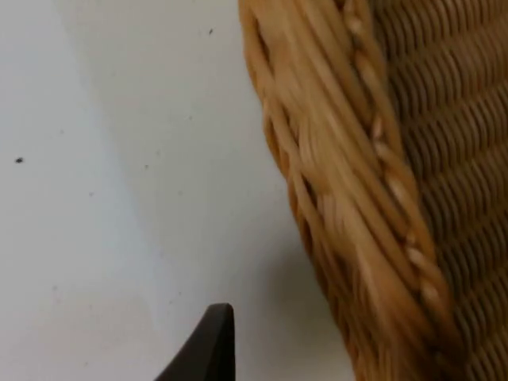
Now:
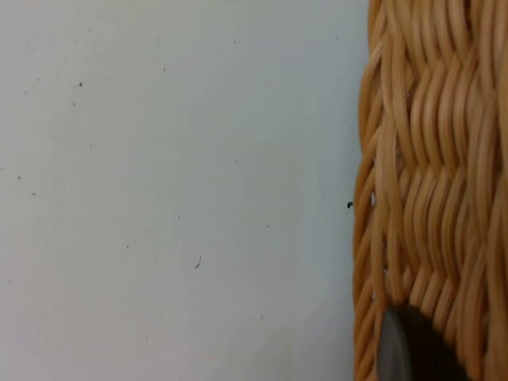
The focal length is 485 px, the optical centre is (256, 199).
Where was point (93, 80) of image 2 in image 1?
out of view
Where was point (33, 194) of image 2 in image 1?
out of view
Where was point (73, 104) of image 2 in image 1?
out of view
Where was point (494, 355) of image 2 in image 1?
on the gripper
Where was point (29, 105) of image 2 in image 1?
out of view
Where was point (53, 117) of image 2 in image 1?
out of view
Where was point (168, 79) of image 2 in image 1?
out of view
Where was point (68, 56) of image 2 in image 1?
out of view
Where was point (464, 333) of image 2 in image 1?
on the gripper
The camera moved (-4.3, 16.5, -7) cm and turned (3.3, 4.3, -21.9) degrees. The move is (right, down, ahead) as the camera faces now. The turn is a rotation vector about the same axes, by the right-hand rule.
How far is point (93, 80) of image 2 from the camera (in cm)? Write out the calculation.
Match in image 1: out of view, so can't triangulate
Estimated depth ≈ 18.8 cm
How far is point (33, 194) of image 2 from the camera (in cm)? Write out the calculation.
Match in image 1: out of view, so can't triangulate
Estimated depth ≈ 18.1 cm
